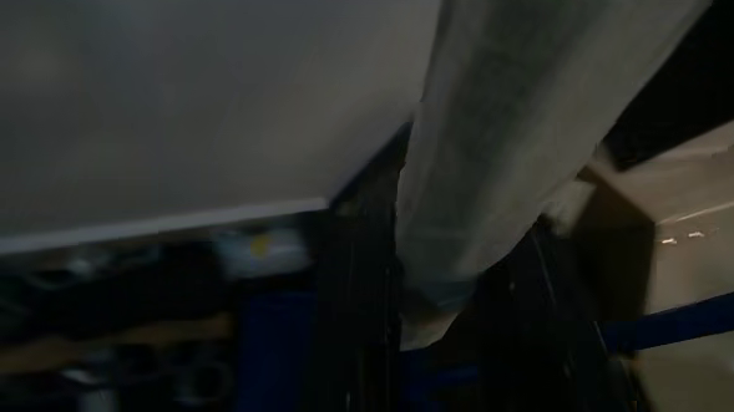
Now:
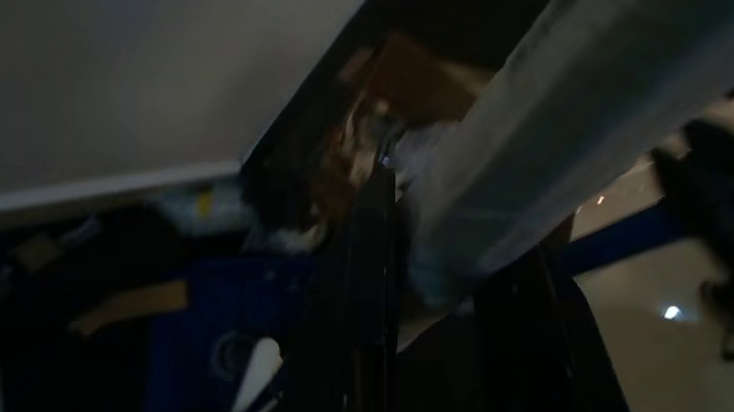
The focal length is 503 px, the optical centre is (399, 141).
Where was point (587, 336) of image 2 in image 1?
on the gripper
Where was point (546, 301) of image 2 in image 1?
on the gripper
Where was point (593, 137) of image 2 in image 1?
on the gripper
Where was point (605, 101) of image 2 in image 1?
on the gripper
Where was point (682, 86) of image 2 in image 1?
on the gripper
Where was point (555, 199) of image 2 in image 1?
on the gripper
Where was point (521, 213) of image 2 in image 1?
on the gripper
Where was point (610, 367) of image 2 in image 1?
on the gripper
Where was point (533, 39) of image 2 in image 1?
on the gripper
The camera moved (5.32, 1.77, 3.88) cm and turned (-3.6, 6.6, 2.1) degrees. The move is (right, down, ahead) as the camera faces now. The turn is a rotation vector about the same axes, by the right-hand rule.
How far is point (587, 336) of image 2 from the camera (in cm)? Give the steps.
Match in image 1: it moves with the camera, so can't triangulate
Depth by eye ≈ 6.6 cm
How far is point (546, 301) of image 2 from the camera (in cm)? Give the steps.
Match in image 1: it moves with the camera, so can't triangulate
Depth by eye ≈ 6.7 cm
